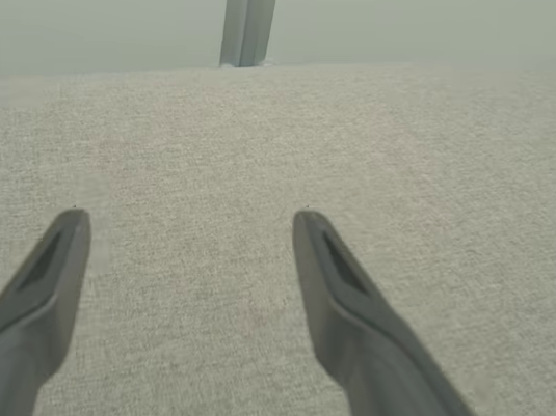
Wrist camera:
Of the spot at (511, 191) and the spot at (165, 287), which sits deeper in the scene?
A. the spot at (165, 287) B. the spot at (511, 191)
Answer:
B
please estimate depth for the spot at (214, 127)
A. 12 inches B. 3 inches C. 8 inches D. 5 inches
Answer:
A
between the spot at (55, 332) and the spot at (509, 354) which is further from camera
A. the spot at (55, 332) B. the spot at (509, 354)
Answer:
B
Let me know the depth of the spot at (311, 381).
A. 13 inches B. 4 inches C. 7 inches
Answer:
C
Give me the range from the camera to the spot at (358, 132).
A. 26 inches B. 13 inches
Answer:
B
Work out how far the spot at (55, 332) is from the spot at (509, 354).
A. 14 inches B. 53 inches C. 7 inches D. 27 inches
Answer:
C
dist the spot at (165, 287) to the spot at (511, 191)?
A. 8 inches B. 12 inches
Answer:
A
